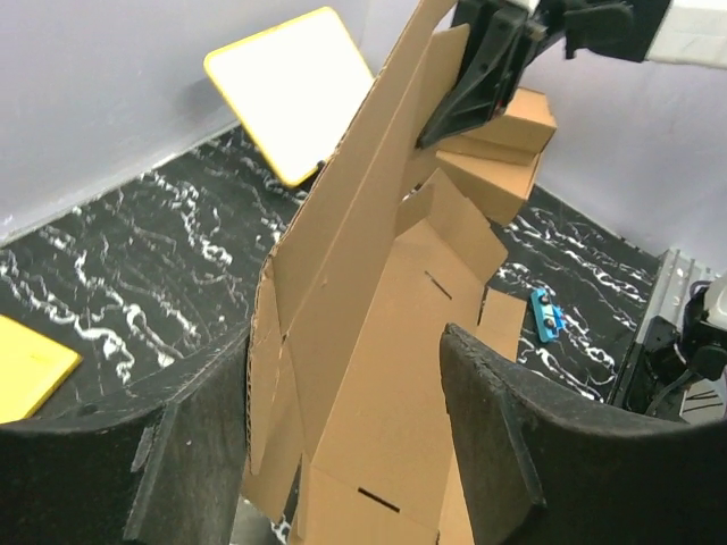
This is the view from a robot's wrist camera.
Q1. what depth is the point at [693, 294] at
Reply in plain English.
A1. The scene depth at the point at [693, 294] is 574 millimetres.

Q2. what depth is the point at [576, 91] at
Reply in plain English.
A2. The scene depth at the point at [576, 91] is 751 millimetres.

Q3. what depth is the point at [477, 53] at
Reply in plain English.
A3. The scene depth at the point at [477, 53] is 367 millimetres.

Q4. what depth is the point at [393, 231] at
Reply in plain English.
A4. The scene depth at the point at [393, 231] is 473 millimetres.

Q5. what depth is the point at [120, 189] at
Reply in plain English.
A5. The scene depth at the point at [120, 189] is 621 millimetres.

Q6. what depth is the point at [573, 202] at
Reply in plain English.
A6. The scene depth at the point at [573, 202] is 826 millimetres.

